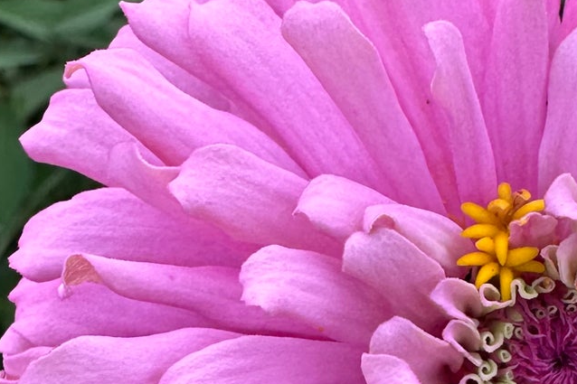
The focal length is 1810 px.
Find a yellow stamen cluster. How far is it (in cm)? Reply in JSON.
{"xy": [498, 238], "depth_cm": 19.4}
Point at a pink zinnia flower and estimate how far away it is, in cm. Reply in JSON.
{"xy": [542, 378], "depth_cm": 20.0}
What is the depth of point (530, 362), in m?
0.199
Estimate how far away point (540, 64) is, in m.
0.188
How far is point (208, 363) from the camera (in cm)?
17.8
